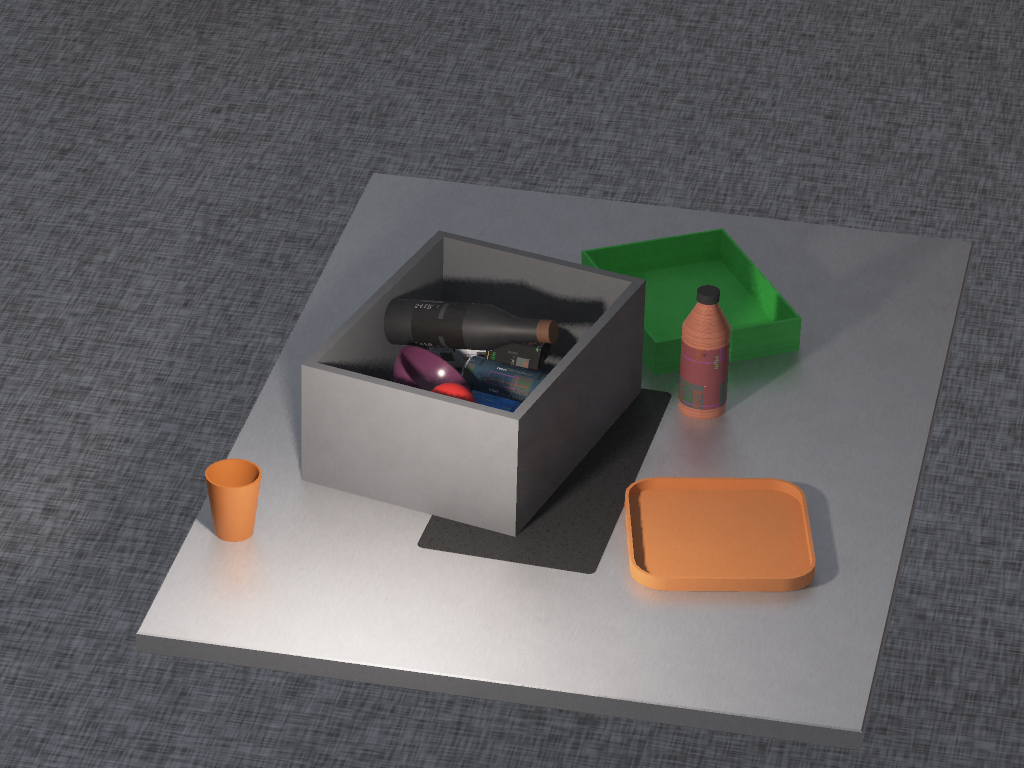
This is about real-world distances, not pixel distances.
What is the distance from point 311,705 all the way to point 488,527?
36.11 inches

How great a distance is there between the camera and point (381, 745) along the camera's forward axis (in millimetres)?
5834

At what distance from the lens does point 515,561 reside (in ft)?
16.489

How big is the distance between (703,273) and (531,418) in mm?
714

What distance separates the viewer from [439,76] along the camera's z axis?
7718 millimetres

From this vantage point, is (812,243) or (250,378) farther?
(250,378)

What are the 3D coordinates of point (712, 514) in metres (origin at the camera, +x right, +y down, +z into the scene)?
(0.253, 0.165, 5.125)

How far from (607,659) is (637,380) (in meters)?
0.620

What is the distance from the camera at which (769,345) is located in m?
5.474

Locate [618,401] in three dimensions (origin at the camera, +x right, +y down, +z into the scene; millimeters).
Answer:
(139, 23, 5316)

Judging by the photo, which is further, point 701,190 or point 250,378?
point 701,190

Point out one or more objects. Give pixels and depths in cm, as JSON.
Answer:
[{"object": "tray", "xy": [719, 534], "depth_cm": 508.5}, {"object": "bin", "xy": [676, 295], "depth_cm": 561.5}]

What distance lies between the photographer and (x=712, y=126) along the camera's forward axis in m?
7.563

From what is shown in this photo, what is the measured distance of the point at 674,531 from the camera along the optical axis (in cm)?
508.8

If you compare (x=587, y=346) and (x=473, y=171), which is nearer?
(x=587, y=346)

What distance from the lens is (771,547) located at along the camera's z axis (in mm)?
5061

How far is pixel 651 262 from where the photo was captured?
566.9cm

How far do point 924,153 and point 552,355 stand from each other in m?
2.231
